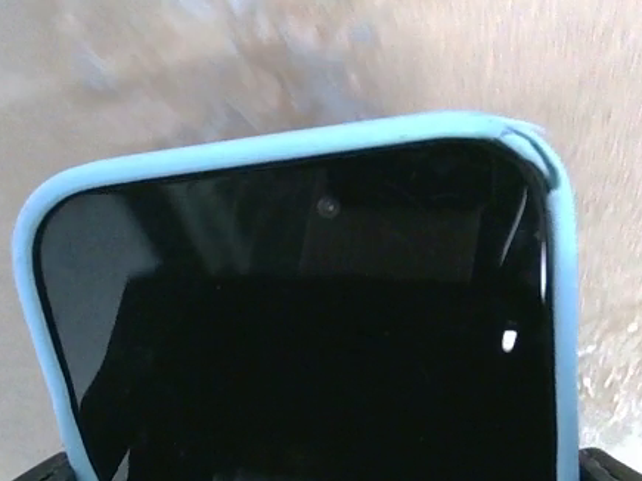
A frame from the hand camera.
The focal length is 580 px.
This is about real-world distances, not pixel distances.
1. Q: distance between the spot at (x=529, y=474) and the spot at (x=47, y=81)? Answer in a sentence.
The actual distance between the spot at (x=529, y=474) and the spot at (x=47, y=81) is close to 11.5 centimeters.
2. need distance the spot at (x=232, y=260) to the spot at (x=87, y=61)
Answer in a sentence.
distance from the spot at (x=232, y=260) to the spot at (x=87, y=61) is roughly 6.5 centimeters
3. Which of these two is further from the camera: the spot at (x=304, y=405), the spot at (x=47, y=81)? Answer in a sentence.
Measured from the camera, the farther of the spot at (x=304, y=405) and the spot at (x=47, y=81) is the spot at (x=47, y=81).
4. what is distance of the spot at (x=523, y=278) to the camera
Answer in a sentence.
The z-distance from the camera to the spot at (x=523, y=278) is 7.5 centimeters.
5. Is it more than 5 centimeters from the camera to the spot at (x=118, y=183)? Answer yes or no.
yes
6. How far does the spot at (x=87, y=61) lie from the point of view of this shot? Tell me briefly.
The spot at (x=87, y=61) is at a depth of 11.9 centimeters.
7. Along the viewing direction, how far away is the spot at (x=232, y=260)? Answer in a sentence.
From where the picture was taken, the spot at (x=232, y=260) is about 8.0 centimeters away.
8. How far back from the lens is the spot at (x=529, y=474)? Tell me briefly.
The depth of the spot at (x=529, y=474) is 7.9 centimeters.
